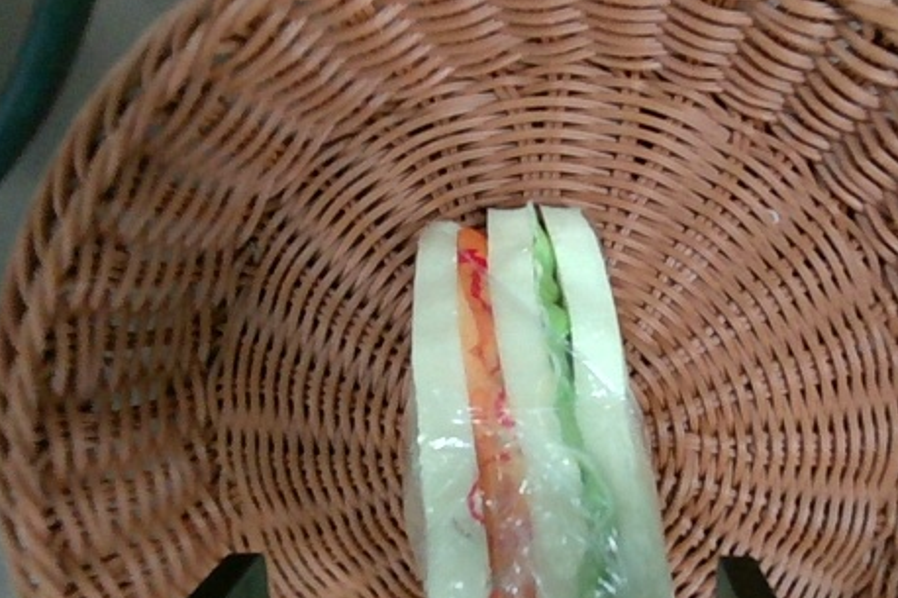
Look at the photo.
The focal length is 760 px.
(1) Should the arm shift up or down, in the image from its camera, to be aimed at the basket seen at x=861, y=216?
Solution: up
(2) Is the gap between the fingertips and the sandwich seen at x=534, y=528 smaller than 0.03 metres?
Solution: yes
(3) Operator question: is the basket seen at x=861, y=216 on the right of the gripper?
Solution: yes
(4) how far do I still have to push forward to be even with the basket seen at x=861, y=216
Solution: 0.069 metres
